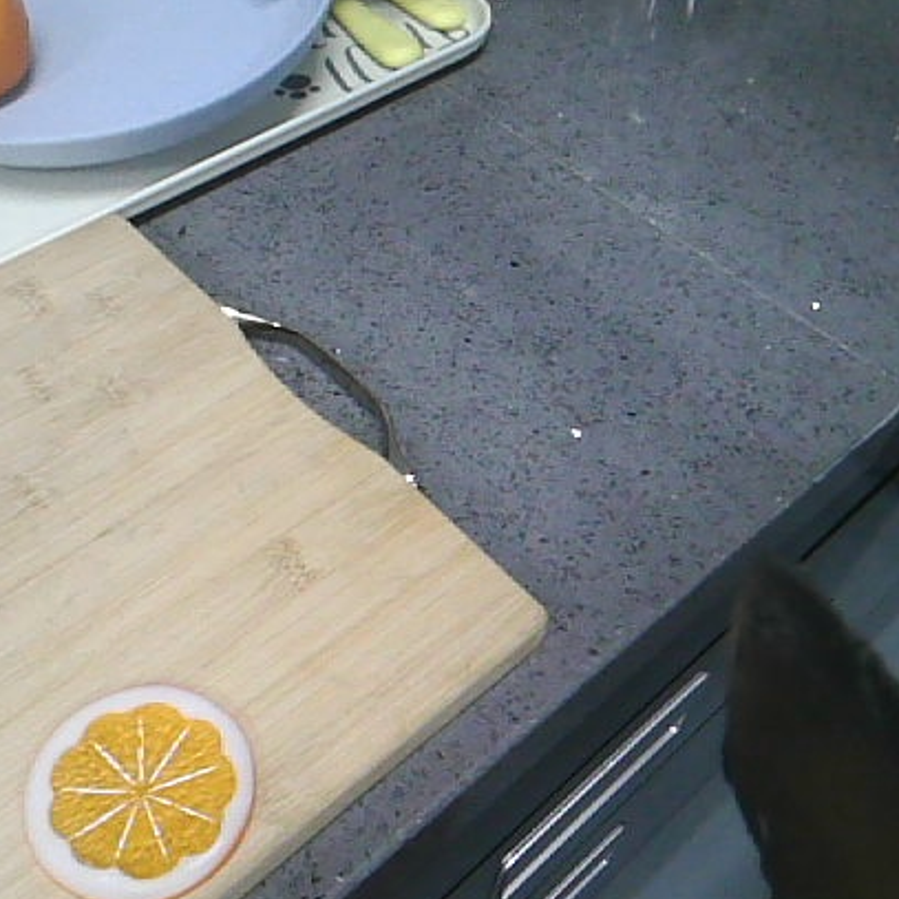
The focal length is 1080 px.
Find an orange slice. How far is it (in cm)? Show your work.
Position in the image: (142, 783)
Endpoints: (27, 796), (250, 796)
Apparent span = 250 - 27 = 223 px
Physical span ≈ 5.7 cm
Depth = focal length * physical span / apparent span = 1080 * 5.7 / 223 = 27.6 cm
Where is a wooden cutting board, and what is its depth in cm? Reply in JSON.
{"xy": [58, 447], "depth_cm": 35.6}
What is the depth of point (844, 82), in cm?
51.8
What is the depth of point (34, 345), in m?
0.385
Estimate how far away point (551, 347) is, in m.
0.408
